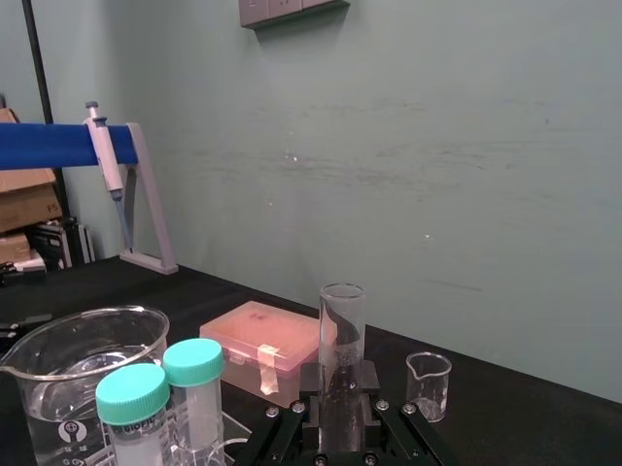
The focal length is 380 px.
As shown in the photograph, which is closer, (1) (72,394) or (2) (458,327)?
(1) (72,394)

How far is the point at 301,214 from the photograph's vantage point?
911mm

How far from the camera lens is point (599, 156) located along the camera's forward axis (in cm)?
54.8

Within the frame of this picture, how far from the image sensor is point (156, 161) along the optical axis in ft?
4.003

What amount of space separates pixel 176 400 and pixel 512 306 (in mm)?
617

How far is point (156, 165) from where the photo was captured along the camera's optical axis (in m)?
1.224

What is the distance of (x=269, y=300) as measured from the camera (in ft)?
1.960

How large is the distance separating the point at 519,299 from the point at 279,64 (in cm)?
68.4

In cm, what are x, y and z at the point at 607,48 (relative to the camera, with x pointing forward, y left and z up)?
(51.9, -40.0, 26.1)

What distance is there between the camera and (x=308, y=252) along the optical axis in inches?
36.52

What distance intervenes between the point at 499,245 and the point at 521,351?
0.645 ft

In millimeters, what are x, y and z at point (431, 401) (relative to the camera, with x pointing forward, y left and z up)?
(336, -103, -144)

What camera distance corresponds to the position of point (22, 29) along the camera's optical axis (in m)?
1.582

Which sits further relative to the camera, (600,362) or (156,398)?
(600,362)

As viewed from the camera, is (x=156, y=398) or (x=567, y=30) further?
(x=567, y=30)

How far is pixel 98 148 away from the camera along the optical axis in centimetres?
61.8

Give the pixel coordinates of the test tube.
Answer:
(340, 340)

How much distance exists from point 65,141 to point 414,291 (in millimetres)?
674
